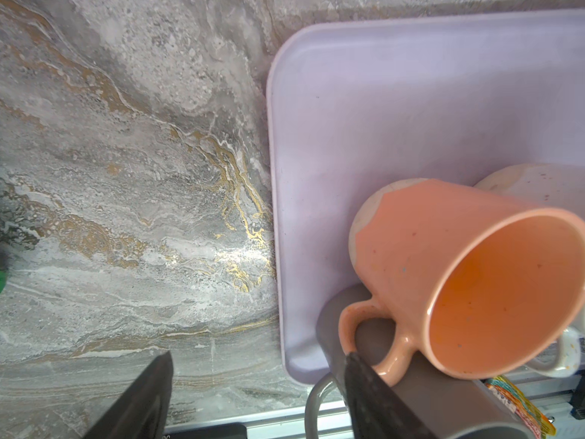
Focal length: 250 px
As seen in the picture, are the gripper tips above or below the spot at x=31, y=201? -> In the picture, the gripper tips are below the spot at x=31, y=201.
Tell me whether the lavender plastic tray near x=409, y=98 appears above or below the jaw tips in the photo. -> The lavender plastic tray near x=409, y=98 appears above the jaw tips in the photo.
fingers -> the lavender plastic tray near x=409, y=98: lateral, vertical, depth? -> Go 0.105 m to the right, 0.080 m up and 0.133 m forward.
